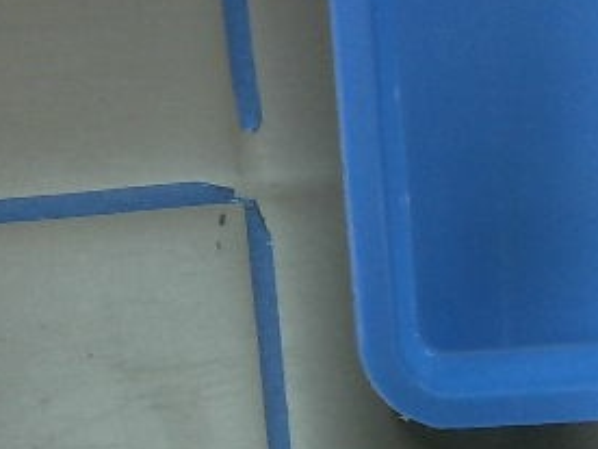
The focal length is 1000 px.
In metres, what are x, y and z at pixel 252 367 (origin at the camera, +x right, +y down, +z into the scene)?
(-0.020, 0.061, 0.424)

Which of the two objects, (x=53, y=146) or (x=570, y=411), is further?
(x=53, y=146)

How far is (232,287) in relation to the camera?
16.61 inches

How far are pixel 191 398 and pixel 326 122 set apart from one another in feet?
0.42

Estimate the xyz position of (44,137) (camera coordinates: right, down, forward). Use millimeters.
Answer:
(-105, -35, 422)

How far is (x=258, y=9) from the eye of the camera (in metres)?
0.41

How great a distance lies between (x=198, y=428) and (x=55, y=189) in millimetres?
117

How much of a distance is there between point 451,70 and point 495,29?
0.89 inches

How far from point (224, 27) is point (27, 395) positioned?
0.582 feet

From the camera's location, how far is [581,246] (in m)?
0.41

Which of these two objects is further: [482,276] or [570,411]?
[482,276]

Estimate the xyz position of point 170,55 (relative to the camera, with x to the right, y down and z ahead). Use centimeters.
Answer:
(-5.2, -6.7, 41.6)

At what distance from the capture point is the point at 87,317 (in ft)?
1.40

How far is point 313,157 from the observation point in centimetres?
41.5

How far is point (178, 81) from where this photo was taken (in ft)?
1.37

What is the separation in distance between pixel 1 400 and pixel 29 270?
0.06m

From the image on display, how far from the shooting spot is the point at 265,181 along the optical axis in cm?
41.7

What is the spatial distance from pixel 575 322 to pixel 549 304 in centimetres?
1.3

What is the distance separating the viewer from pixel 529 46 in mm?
404

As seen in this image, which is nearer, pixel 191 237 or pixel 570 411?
pixel 570 411

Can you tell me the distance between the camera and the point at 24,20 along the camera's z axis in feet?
1.37
